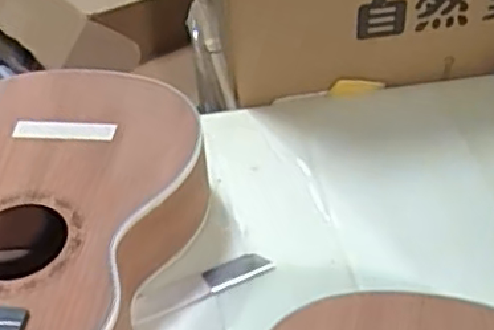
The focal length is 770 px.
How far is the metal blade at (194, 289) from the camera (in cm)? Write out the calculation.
Edge pixels: (132, 314), (269, 259)
Actual size ≈ 9.6 cm
Size in pixels = √((269 - 132)² + (314 - 259)²) = 148 px
Distance from the camera = focal length · actual size / size in pixels = 770 · 9.6 / 148 = 49.9 cm
